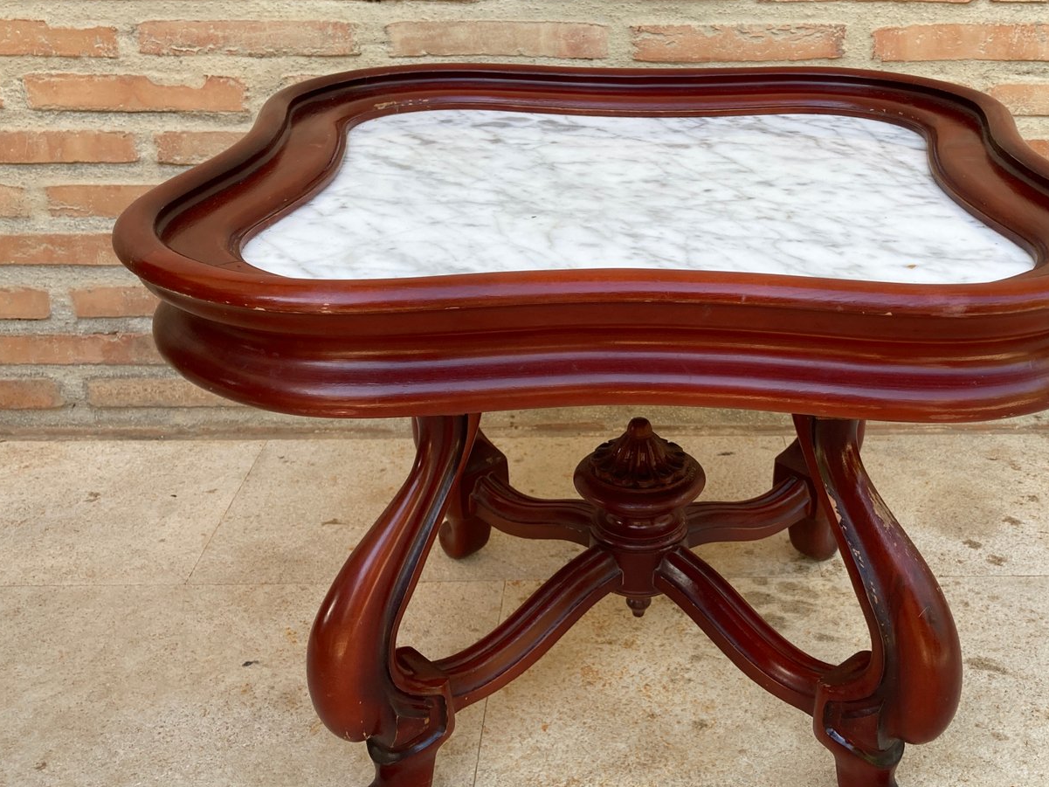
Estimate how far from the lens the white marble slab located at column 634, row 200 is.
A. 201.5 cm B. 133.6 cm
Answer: B
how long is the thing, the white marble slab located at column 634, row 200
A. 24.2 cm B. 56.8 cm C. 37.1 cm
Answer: B
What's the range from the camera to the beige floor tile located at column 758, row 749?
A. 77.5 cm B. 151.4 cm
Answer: B
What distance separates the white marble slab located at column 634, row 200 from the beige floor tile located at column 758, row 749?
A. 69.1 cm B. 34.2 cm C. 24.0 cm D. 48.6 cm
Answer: D
